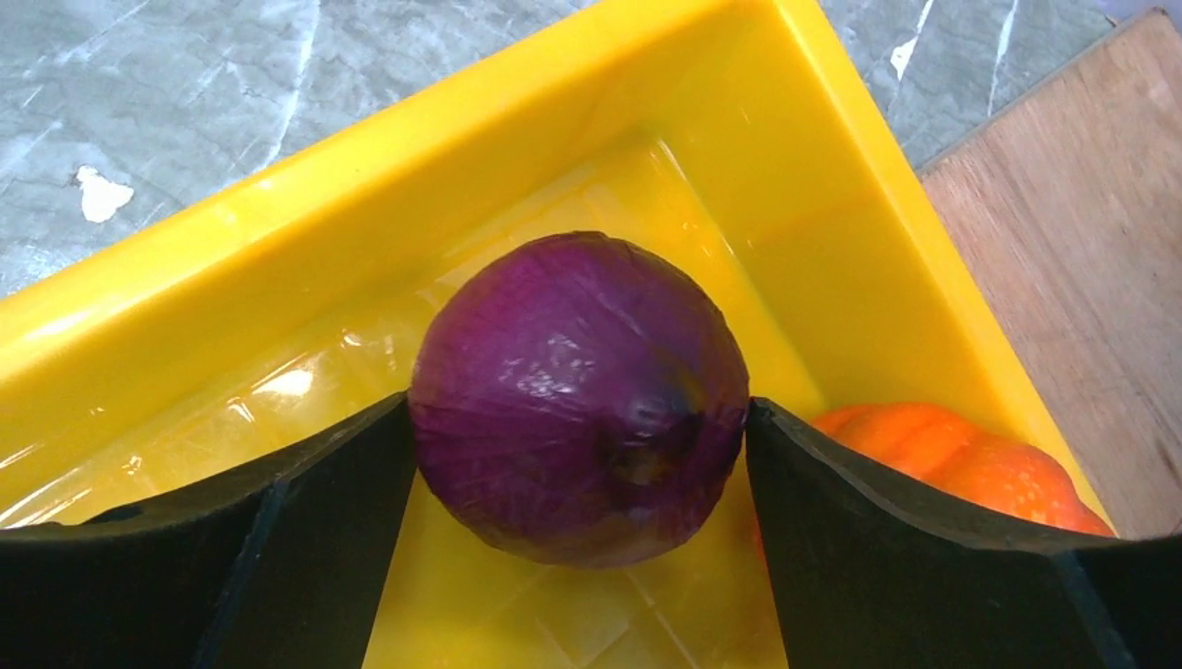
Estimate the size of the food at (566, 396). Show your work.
Actual size ≈ 6.8 cm
Edges: (423, 346), (736, 456)
Size in pixels = √((736 − 423)² + (456 − 346)²) = 332 px
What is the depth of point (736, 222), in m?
0.178
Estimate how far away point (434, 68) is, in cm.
16.6
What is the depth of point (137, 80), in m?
0.142
